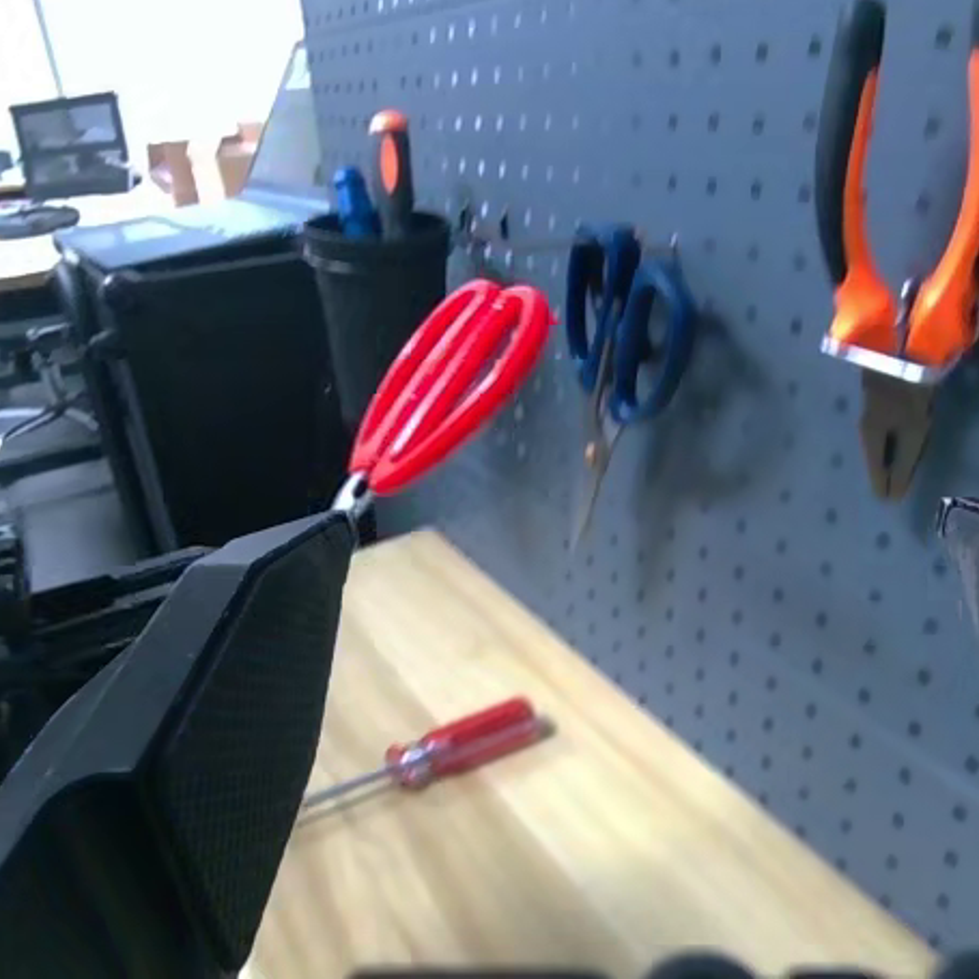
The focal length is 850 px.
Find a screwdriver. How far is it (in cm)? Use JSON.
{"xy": [394, 194], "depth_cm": 50.7}
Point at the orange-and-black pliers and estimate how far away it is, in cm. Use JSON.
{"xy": [911, 334], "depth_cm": 25.0}
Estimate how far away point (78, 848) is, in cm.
5.8
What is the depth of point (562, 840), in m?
0.420
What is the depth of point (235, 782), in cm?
7.0
